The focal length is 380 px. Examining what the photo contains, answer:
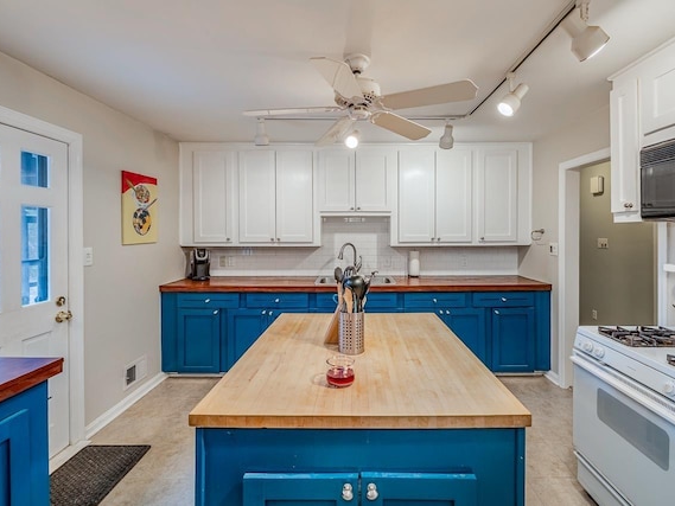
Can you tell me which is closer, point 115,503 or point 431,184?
point 115,503

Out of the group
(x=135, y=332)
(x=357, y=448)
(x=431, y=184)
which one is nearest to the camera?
(x=357, y=448)

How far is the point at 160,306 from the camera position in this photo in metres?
3.68

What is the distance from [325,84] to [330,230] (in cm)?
202

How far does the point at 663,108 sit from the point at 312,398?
213 centimetres

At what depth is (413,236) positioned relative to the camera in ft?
12.9

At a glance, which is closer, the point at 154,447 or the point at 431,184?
the point at 154,447

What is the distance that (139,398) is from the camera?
3.28 metres

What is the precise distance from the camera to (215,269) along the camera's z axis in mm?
4316

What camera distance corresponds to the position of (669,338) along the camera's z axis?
1772 mm

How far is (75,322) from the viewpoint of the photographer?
2.59 meters

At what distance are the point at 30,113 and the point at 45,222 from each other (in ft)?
2.07

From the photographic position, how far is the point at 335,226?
427cm

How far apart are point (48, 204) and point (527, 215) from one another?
400 centimetres

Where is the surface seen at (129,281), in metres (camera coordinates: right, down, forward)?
(-1.69, 0.23, 3.19)

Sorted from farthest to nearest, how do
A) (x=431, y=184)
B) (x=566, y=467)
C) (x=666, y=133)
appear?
(x=431, y=184) > (x=566, y=467) > (x=666, y=133)

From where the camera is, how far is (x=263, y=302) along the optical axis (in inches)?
144

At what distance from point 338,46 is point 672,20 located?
1.51 meters

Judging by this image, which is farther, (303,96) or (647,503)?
(303,96)

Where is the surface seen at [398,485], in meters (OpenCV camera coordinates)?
(0.17, 0.65, 1.07)

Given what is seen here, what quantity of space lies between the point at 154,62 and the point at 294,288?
6.89ft

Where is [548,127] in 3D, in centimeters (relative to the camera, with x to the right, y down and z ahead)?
(186, -110, 328)

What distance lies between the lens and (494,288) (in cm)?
353
